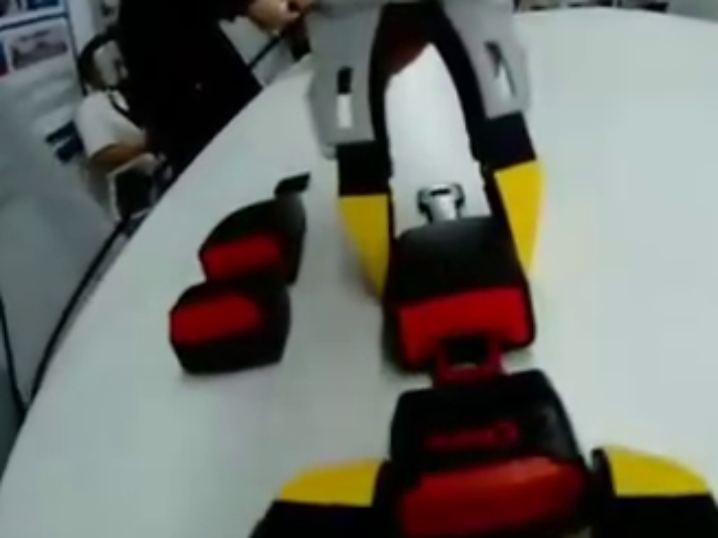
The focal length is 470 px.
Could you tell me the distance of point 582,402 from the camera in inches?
5.22

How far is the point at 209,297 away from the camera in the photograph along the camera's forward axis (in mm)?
189

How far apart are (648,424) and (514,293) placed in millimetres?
62

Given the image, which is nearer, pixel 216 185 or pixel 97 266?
pixel 97 266

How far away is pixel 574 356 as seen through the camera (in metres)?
0.150

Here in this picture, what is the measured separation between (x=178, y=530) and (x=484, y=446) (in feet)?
0.359

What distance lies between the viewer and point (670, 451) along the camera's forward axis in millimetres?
106

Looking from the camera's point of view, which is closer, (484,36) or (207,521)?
(207,521)

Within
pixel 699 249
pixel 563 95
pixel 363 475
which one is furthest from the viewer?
pixel 563 95

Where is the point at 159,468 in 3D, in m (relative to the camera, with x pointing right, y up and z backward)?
(-0.083, -0.076, -0.159)

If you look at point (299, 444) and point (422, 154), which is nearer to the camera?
point (299, 444)

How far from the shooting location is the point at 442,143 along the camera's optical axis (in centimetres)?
36.2

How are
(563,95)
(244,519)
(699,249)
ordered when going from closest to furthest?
(244,519) < (699,249) < (563,95)

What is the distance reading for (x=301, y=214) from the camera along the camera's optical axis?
26.6cm

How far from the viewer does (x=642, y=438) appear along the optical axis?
0.373 feet

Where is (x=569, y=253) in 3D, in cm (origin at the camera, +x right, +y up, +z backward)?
(9.7, 0.7, -19.9)

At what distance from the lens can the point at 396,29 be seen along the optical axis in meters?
0.190

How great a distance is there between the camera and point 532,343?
0.496 feet

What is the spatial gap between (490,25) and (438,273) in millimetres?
108

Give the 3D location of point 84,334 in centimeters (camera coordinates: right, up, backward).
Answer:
(-18.0, -4.2, -25.9)

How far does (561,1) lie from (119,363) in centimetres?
573.2

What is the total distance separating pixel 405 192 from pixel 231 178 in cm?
20.2

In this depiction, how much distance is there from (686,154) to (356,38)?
0.239 meters
